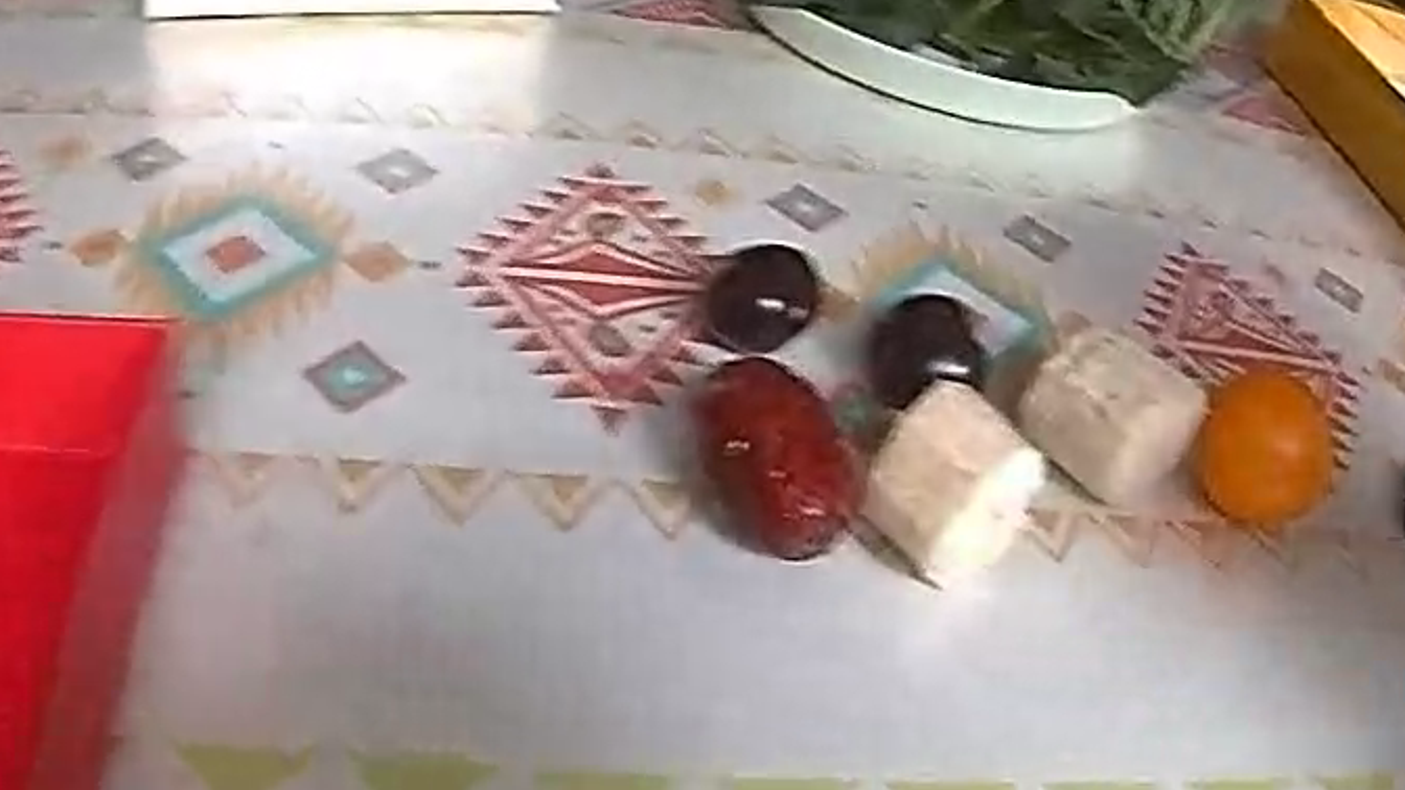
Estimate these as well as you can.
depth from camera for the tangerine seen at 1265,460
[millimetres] Around 262 millimetres.
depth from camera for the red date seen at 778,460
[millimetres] Around 239 millimetres.
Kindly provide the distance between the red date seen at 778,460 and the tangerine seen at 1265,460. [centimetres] Around 11.6 centimetres.
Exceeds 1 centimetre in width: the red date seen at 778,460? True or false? True.
